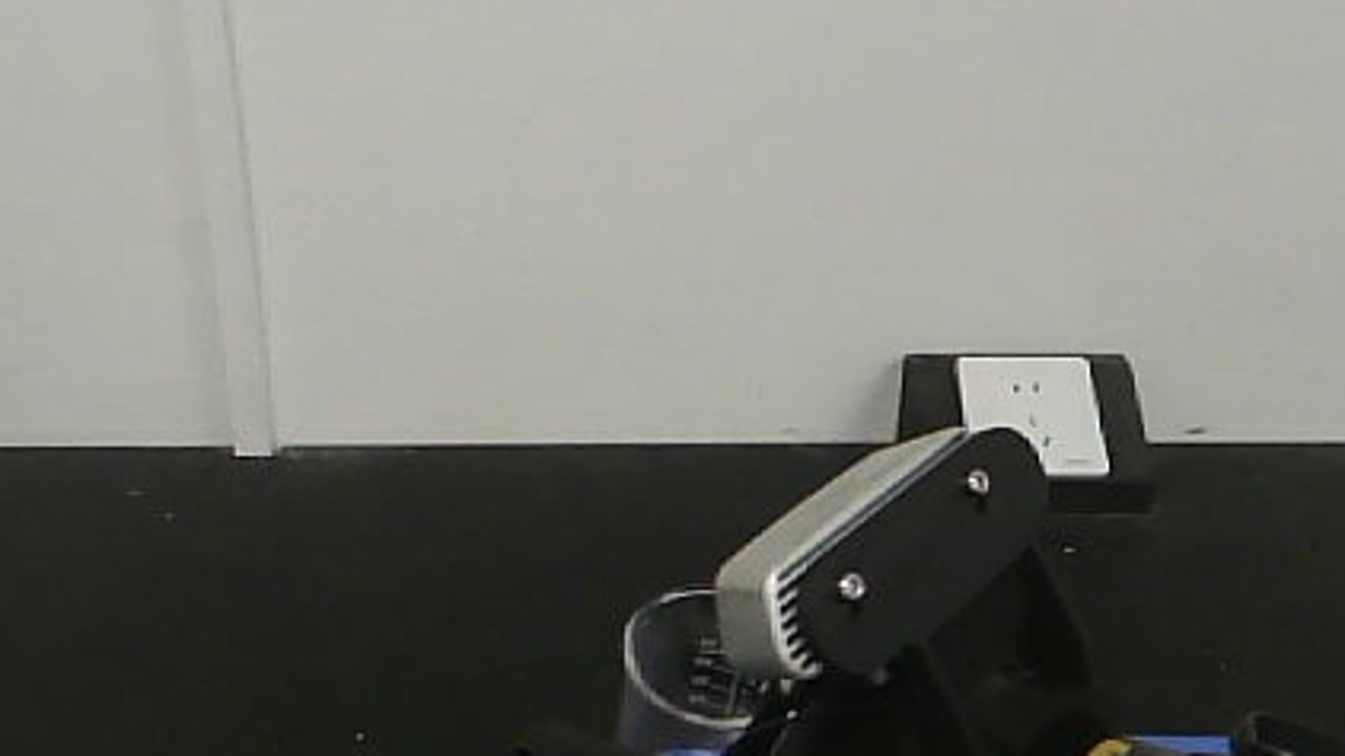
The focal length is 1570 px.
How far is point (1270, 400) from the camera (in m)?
1.07
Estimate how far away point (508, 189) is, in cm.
99.1
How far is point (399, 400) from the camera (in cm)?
105.9
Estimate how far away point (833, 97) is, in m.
0.97
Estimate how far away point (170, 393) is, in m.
1.05
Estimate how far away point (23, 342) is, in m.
1.04
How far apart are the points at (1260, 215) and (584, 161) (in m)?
0.44
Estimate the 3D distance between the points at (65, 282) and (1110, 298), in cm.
68.4
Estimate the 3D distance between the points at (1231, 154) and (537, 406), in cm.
47.7
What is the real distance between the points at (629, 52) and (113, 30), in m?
0.31
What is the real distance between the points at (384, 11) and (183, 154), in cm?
15.9
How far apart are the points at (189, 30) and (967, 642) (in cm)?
73.5
